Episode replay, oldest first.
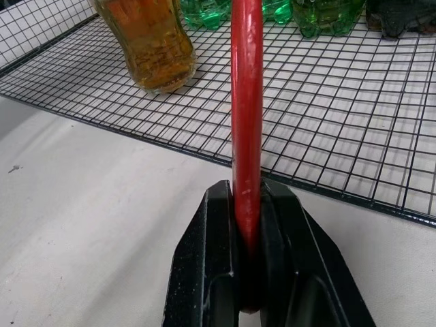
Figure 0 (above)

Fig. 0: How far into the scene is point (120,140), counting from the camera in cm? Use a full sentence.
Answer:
The distance from the camera to point (120,140) is 21.1 centimetres.
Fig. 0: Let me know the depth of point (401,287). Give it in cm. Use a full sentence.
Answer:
The z-distance from the camera to point (401,287) is 10.7 centimetres.
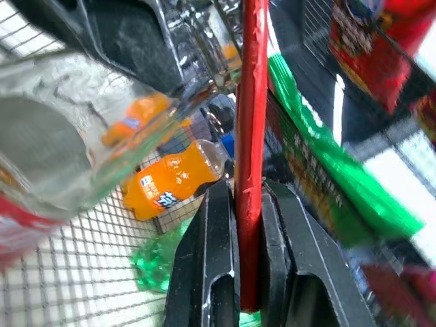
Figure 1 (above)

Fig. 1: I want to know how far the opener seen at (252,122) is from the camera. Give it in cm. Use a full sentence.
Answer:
Along the camera's viewing axis, the opener seen at (252,122) is 6.3 centimetres out.
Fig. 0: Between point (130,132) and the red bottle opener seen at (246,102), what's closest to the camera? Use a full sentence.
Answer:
From the camera's viewpoint, the closer of point (130,132) and the red bottle opener seen at (246,102) is the red bottle opener seen at (246,102).
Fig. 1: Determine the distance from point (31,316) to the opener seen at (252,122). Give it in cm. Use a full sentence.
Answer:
The distance of point (31,316) from the opener seen at (252,122) is about 19.3 centimetres.
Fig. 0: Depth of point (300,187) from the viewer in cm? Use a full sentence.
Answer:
The z-distance from the camera to point (300,187) is 14.7 centimetres.
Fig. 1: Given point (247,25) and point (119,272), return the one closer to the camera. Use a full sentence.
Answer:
Of point (247,25) and point (119,272), the camera is closer to point (247,25).
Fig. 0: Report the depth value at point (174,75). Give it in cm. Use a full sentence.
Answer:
Along the camera's viewing axis, point (174,75) is 22.4 centimetres out.
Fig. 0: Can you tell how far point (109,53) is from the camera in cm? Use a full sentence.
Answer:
From the look of it, point (109,53) is 32.7 centimetres from the camera.
